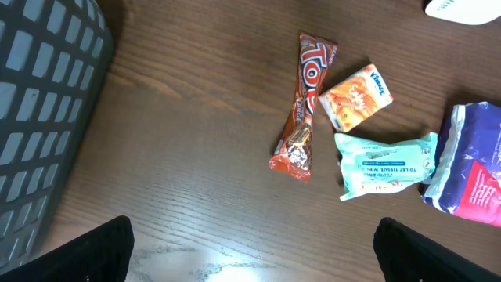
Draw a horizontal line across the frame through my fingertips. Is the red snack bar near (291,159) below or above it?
Above
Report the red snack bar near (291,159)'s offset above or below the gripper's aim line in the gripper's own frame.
Down: 79 mm
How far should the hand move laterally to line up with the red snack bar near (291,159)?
Right: 46 mm
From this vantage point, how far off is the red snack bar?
Approximately 300 mm
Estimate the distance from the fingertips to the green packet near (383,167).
Approximately 246 mm
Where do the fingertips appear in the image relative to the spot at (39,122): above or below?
Below
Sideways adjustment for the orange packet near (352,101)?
Right: 118 mm
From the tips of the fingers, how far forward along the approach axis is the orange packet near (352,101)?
Approximately 218 mm
